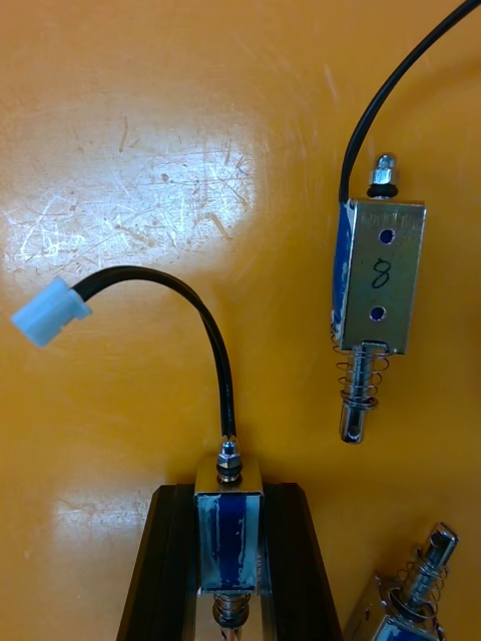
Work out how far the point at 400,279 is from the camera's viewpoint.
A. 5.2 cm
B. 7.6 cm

B

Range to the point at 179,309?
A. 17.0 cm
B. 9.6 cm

B

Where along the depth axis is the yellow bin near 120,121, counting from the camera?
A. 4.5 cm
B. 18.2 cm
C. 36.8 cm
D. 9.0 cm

D

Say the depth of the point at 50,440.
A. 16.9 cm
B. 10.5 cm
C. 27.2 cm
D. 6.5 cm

B

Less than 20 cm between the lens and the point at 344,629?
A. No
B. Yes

B

